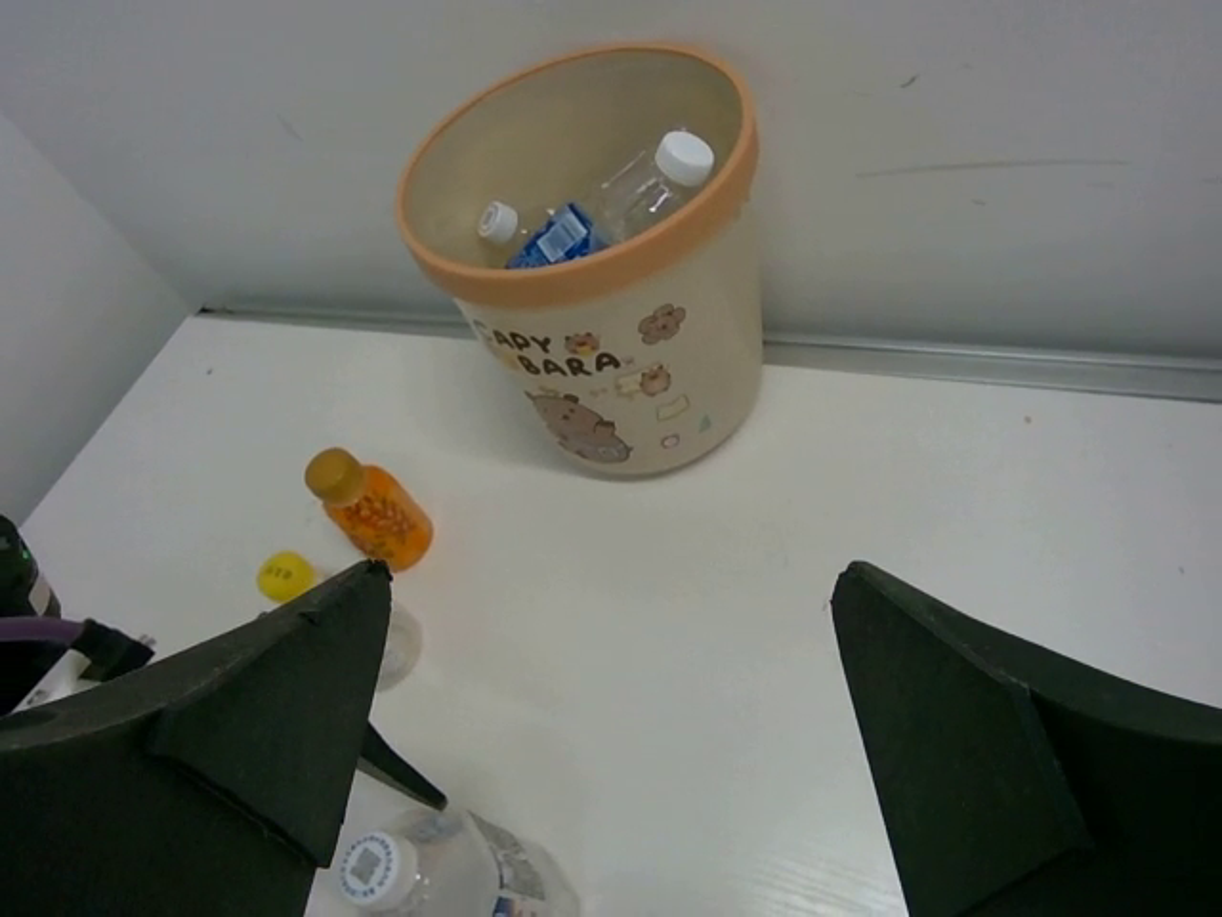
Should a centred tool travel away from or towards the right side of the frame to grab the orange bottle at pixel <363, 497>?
Away from.
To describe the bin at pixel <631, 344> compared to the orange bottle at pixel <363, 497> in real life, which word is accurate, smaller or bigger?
Bigger.
